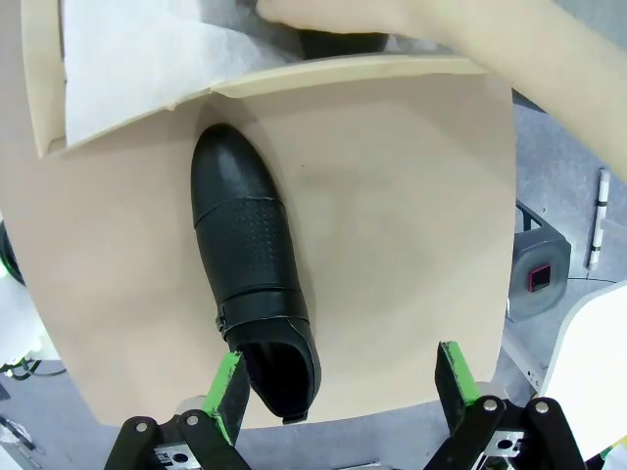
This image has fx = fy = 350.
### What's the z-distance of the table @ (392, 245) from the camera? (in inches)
13.8 inches

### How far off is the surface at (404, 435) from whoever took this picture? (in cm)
168.7 centimeters

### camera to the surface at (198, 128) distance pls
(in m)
0.302 meters

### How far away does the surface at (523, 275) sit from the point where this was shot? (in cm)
90.5 centimeters

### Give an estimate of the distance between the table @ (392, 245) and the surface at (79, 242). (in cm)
33.8 centimeters

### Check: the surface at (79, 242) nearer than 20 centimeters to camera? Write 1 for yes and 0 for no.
0

